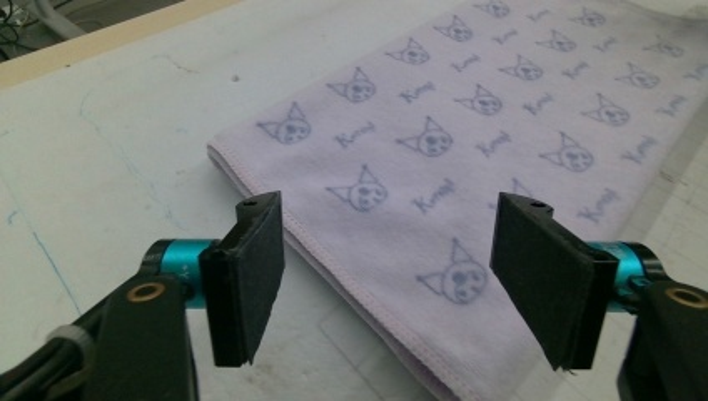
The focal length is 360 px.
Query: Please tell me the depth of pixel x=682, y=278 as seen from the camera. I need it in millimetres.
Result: 178 millimetres
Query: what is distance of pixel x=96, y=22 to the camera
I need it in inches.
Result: 57.6 inches
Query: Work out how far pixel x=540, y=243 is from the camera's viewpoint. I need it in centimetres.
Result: 8.4 centimetres
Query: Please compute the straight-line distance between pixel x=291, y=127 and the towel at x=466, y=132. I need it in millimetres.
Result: 101 millimetres
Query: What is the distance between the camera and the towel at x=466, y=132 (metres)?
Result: 0.211 metres
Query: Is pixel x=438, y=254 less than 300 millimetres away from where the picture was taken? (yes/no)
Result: yes
